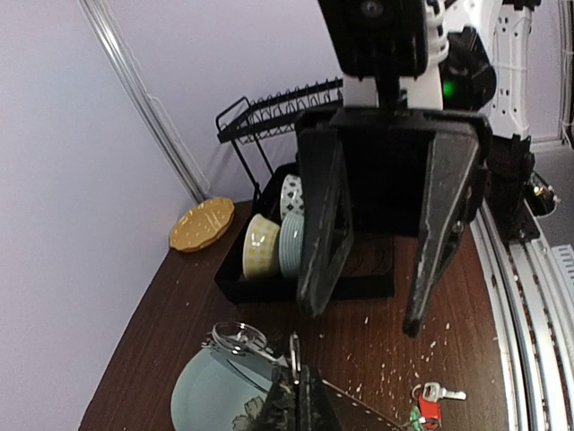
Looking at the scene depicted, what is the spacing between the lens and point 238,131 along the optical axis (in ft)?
1.645

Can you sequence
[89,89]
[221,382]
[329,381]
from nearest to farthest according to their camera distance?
[329,381] → [221,382] → [89,89]

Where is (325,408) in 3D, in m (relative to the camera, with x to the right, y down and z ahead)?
(0.007, 0.046, 0.067)

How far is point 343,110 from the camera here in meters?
0.149

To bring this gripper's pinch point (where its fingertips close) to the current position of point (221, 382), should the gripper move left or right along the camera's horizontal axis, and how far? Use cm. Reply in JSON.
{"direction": "left", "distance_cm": 11.2}

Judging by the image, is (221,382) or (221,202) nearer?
(221,382)

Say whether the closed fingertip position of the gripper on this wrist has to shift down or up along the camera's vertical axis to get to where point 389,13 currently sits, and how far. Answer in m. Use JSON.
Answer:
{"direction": "up", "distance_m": 0.127}

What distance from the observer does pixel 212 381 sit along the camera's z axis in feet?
1.326

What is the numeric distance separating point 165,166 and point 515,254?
841mm

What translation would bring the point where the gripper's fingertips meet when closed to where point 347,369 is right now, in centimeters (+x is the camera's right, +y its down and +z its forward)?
(6.7, 13.9, 27.0)

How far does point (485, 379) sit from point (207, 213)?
72.0 cm

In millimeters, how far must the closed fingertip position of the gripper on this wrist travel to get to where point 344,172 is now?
92

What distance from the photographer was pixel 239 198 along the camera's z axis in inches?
34.85

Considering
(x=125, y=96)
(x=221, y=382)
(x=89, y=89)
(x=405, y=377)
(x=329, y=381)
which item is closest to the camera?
(x=405, y=377)

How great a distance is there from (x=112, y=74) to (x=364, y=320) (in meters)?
0.800

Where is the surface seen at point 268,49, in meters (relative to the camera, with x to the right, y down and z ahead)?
(-0.059, -0.377, 0.577)

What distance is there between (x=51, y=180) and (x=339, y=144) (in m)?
0.611

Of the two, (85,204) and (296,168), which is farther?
(296,168)

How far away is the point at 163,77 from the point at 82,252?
0.466 meters

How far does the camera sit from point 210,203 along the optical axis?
0.813 metres

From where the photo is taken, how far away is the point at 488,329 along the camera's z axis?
323 mm

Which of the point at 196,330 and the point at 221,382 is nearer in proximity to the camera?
the point at 221,382

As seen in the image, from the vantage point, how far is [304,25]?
1.731 ft

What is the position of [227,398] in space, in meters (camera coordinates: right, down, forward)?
(-0.098, 0.249, 0.376)

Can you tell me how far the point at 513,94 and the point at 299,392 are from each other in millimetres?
443

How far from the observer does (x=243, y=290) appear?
1.535ft

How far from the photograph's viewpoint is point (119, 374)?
477 millimetres
